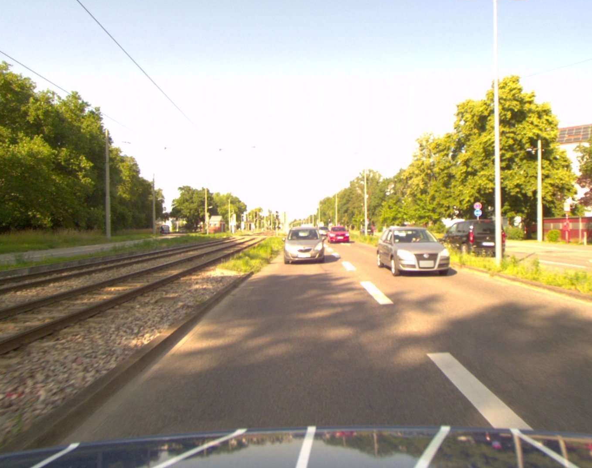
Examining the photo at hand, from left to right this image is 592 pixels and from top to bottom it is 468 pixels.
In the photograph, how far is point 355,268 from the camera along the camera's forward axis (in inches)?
609

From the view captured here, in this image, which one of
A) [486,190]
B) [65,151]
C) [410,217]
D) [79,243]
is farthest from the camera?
[410,217]

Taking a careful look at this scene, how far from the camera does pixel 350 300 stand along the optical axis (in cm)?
879

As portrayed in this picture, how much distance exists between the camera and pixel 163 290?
9999 millimetres

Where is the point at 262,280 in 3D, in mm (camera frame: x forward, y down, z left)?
(12386, 1457, 994)

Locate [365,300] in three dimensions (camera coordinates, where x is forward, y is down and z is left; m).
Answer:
(8.87, 1.49, -1.59)

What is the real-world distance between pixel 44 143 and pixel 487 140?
53.1m

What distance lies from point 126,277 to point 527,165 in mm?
39728

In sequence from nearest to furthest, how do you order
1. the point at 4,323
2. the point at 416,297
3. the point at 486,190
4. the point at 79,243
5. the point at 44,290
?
1. the point at 4,323
2. the point at 416,297
3. the point at 44,290
4. the point at 79,243
5. the point at 486,190

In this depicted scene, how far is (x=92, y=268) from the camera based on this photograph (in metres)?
15.7

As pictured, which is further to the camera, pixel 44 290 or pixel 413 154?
pixel 413 154

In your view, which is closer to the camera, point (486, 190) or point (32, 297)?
point (32, 297)

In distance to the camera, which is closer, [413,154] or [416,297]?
[416,297]

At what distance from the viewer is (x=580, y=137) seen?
200 feet

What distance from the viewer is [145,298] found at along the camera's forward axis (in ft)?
28.9

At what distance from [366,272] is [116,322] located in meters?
8.99

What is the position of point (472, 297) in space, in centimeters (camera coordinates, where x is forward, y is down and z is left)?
(865, 142, -397)

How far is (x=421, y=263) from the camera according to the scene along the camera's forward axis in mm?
12149

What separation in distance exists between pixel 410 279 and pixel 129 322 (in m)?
8.01

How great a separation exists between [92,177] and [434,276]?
5443cm

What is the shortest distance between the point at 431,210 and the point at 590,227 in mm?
32488

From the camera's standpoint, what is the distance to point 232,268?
13.4 m

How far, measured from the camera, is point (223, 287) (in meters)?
10.7
